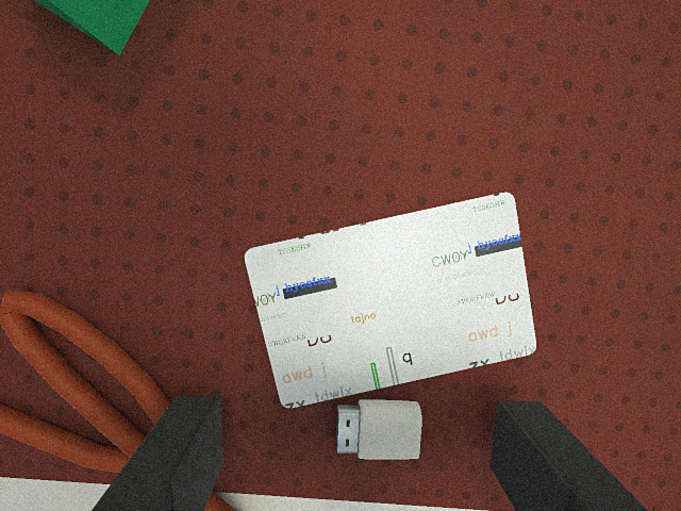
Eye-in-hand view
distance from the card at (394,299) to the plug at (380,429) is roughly 40 millimeters
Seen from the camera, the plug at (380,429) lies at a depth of 112 millimeters.
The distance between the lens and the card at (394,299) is 116 millimeters.
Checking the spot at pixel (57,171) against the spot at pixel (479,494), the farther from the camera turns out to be the spot at pixel (479,494).
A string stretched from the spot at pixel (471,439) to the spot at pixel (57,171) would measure 157 millimeters.
